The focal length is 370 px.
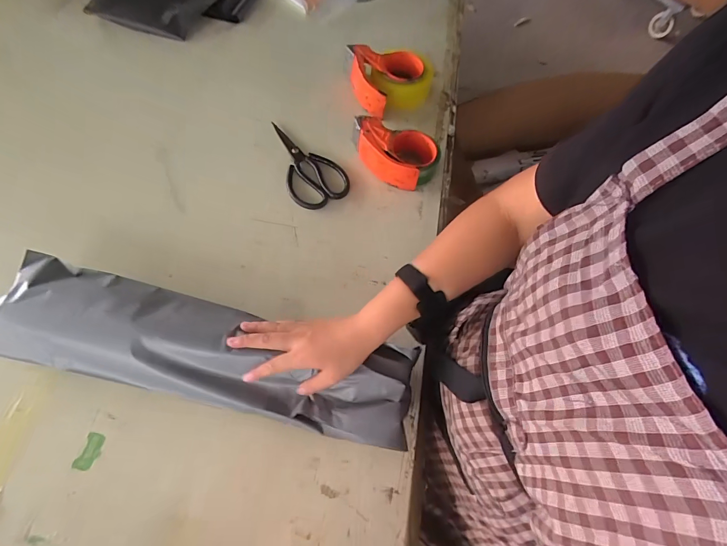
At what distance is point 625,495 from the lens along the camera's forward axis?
199 millimetres

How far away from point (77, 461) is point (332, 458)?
0.995 ft

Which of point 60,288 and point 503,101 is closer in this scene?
point 60,288

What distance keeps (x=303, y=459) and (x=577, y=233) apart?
393mm

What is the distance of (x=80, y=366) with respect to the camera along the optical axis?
45.4 cm

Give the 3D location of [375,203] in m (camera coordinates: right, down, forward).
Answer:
(0.021, -0.120, 0.636)

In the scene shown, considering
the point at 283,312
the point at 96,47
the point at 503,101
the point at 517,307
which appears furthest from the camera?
the point at 503,101

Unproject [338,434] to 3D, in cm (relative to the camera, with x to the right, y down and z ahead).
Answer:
(-2.9, 19.4, 44.1)

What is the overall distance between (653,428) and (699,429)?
2.6 cm

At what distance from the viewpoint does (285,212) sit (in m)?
0.617

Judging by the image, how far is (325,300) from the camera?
0.560m

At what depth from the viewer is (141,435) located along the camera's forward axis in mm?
454

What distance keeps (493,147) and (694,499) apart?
1.322 metres

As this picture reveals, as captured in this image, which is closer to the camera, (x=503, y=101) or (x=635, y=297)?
(x=635, y=297)

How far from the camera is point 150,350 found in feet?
1.474

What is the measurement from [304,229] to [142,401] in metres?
0.327

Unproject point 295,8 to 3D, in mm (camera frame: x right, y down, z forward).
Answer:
(-173, -675, 938)

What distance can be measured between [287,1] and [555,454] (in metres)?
1.115

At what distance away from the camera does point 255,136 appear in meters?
0.664

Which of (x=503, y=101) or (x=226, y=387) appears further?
(x=503, y=101)

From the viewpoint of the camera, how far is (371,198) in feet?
2.100

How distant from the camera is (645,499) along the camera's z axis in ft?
0.622

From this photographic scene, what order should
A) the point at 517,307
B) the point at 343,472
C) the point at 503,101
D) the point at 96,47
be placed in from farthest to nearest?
the point at 503,101, the point at 96,47, the point at 343,472, the point at 517,307
